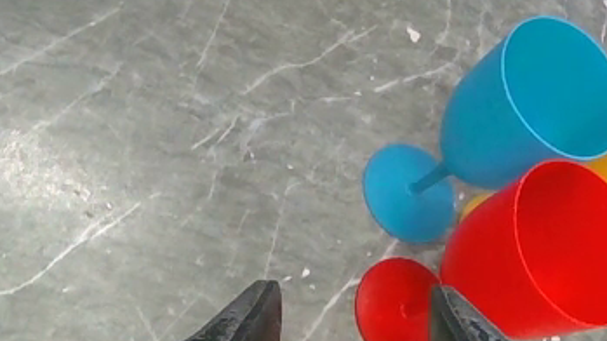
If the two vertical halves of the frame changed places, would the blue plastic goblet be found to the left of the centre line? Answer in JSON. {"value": "yes"}
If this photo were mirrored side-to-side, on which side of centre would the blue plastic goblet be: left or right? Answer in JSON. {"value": "left"}
